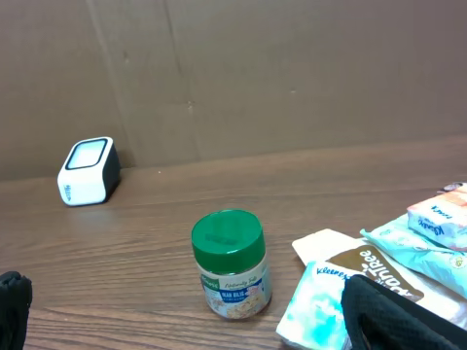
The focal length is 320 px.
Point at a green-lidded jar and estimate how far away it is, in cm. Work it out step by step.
Pixel: (227, 233)
Edge pixels: (222, 211), (243, 317)
Apparent span = √((243 - 222)² + (317 - 211)²) = 108 px
Physical span ≈ 9.8 cm
Distance = focal length · physical span / apparent span = 320 · 9.8 / 108 = 29.0 cm
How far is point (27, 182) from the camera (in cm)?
76.3
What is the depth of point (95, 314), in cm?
33.9
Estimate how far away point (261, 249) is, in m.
0.272
